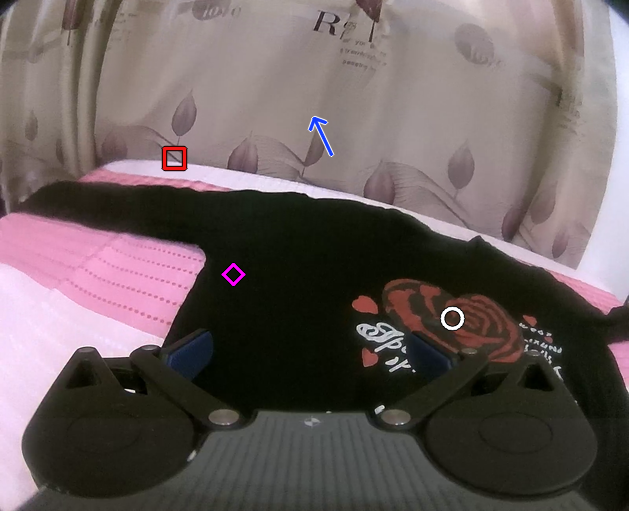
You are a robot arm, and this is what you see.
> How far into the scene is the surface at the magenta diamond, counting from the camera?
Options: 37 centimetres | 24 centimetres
24 centimetres
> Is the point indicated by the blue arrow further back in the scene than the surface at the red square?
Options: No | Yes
No
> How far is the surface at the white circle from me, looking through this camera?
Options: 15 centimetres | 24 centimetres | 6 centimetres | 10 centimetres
24 centimetres
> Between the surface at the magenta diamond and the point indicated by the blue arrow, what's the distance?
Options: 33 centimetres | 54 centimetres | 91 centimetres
33 centimetres
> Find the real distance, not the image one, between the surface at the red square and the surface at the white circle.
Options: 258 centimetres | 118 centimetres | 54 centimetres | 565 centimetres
54 centimetres
